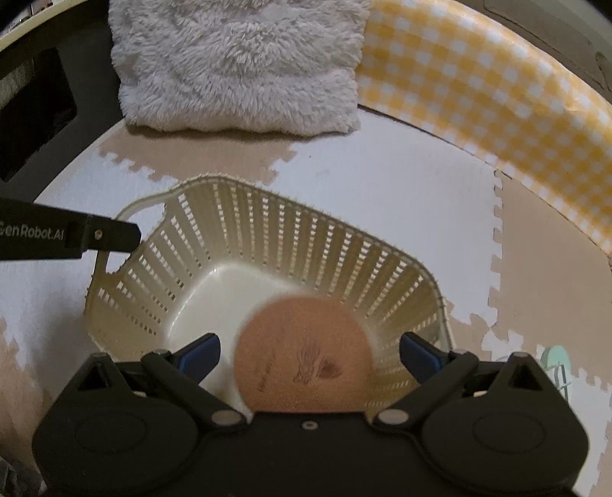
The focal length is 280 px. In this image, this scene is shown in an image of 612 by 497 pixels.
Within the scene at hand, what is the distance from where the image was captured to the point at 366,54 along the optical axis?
337 millimetres

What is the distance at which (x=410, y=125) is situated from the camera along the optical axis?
41.5 cm

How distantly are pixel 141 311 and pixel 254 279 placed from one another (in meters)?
0.10

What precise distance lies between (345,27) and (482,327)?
373mm

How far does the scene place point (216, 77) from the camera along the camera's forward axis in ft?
0.89

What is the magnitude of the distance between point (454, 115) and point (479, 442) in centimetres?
45.4

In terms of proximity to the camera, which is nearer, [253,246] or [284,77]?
[253,246]

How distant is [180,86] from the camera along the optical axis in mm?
277

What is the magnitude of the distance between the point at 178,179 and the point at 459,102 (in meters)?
0.41

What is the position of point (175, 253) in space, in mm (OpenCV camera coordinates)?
(-107, -9, 204)

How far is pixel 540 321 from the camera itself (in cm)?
25.4

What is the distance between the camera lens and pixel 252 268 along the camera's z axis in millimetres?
252

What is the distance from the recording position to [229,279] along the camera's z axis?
24.9 centimetres

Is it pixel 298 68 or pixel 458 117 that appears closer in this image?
pixel 298 68

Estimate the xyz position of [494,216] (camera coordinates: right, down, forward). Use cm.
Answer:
(25.0, -6.7, 32.9)

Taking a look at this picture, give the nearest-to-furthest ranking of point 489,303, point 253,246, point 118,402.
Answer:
point 118,402
point 253,246
point 489,303

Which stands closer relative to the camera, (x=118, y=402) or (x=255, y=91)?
(x=118, y=402)

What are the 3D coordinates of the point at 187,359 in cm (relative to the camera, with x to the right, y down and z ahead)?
(-4.8, 3.7, 9.9)

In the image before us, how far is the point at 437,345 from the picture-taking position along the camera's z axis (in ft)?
0.46

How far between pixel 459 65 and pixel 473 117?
0.289 feet

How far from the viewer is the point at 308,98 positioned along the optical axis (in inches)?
12.05

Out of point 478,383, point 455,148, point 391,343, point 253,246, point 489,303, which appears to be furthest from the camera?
point 455,148

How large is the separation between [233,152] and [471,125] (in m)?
0.36
